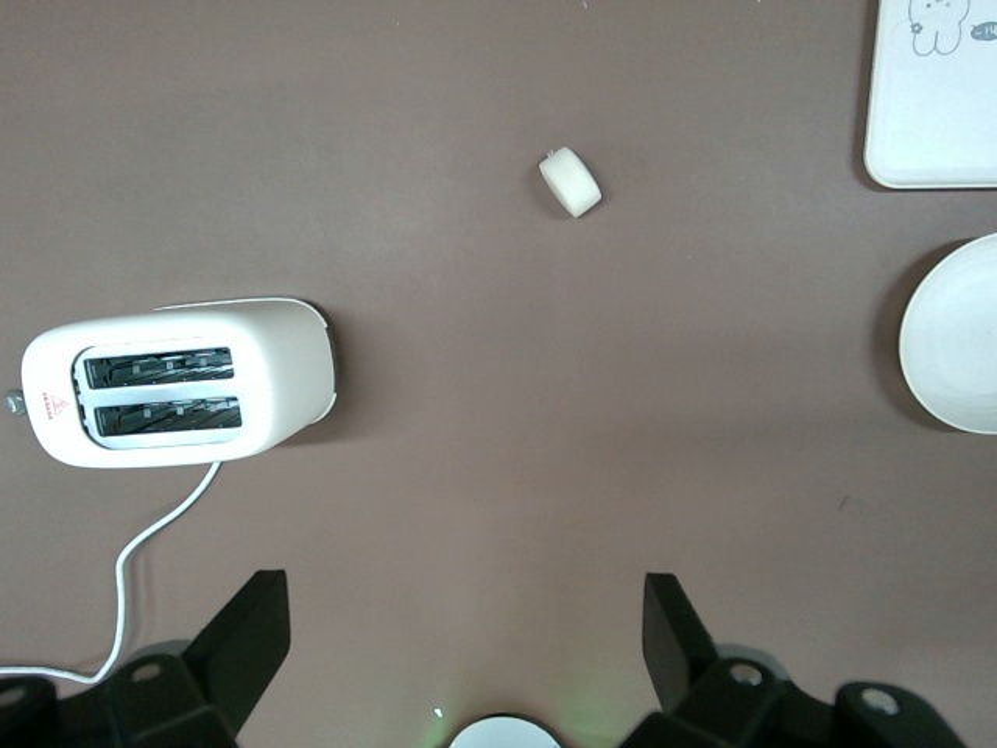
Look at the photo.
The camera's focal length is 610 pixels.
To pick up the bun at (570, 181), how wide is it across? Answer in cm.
3.9 cm
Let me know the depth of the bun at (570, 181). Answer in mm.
569 mm
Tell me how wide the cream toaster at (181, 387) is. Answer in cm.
13.9 cm
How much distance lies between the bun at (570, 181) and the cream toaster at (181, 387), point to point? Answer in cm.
40.0 cm
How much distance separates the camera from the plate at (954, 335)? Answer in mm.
603 mm
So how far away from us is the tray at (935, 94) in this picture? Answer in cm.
56.7 cm
